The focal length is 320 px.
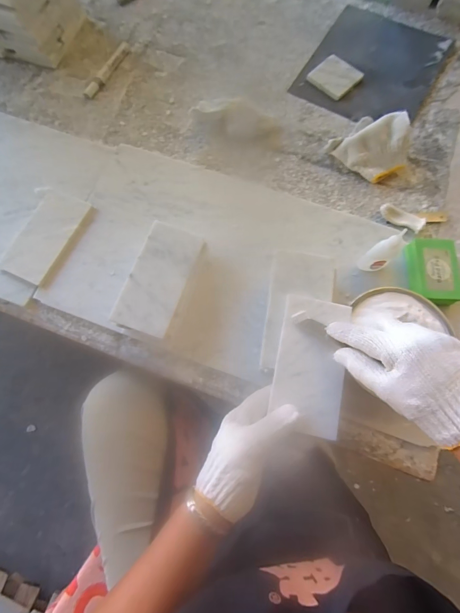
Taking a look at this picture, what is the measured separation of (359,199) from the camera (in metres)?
0.524

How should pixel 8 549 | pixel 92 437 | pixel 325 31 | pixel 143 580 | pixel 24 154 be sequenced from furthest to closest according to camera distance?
pixel 8 549
pixel 325 31
pixel 24 154
pixel 92 437
pixel 143 580

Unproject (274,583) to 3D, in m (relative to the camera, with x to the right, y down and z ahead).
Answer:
(0.038, 0.239, 0.273)

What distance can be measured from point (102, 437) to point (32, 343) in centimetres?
109.1

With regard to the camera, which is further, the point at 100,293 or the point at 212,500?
the point at 100,293

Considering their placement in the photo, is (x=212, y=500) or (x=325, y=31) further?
(x=325, y=31)

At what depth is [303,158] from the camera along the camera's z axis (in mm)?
545

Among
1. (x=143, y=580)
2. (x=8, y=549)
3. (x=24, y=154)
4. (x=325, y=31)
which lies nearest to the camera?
(x=143, y=580)

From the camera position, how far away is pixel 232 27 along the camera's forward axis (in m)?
0.630

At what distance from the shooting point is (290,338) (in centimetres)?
36.7

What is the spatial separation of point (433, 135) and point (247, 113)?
1.092 ft

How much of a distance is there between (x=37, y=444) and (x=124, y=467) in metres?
1.024

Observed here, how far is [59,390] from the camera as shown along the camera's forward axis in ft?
4.292

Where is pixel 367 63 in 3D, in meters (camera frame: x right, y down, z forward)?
(0.265, -0.469, 0.610)

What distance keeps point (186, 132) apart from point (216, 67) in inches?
6.56

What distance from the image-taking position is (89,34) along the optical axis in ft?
2.070

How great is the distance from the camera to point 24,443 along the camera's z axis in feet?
4.005

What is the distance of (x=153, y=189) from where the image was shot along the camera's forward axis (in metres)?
0.523

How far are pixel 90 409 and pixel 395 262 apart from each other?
1.651ft

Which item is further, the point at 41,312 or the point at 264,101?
the point at 264,101

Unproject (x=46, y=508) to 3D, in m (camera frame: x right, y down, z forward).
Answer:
(-0.673, 0.740, 1.161)

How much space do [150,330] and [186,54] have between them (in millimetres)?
562

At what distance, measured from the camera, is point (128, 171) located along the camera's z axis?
0.535 metres
